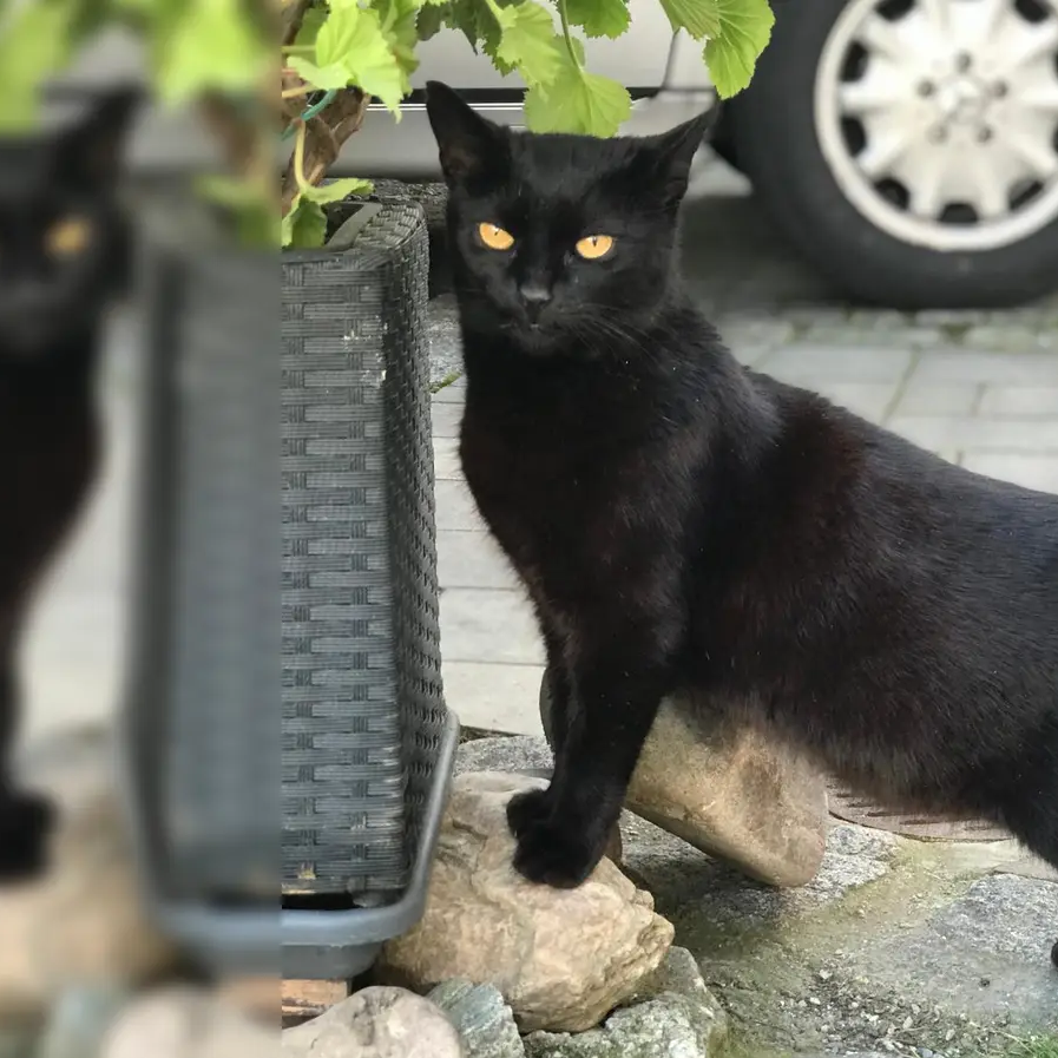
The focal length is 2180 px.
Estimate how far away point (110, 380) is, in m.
0.56
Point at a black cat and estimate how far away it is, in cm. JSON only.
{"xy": [822, 567], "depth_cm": 124.5}
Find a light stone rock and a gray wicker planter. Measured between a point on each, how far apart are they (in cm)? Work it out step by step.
Light stone rock: pixel (524, 920), depth ≈ 118.0 cm
Gray wicker planter: pixel (334, 618), depth ≈ 111.0 cm
Offset in the image plane ≈ 18.8 cm
Depth offset = 118.0 - 111.0 = 7.0 cm
Straight-line distance = √(offset in the image plane² + depth offset²) = √(18.8² + 7.0²) = 20.1 cm
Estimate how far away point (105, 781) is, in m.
0.58
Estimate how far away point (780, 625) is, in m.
1.24
